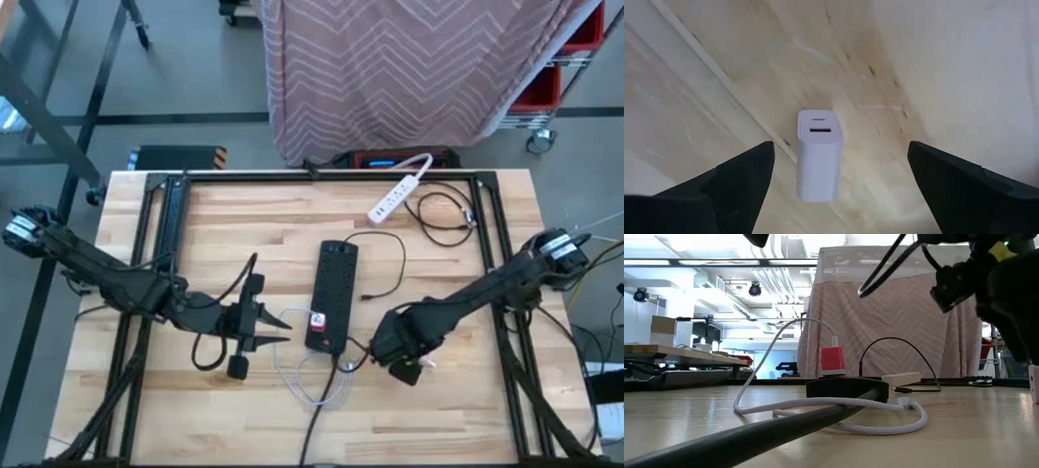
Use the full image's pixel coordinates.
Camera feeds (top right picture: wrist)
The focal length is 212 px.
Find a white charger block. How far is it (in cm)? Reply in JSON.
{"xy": [817, 156], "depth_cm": 12.1}
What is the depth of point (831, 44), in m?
0.134
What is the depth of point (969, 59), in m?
0.148
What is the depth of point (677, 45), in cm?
12.4
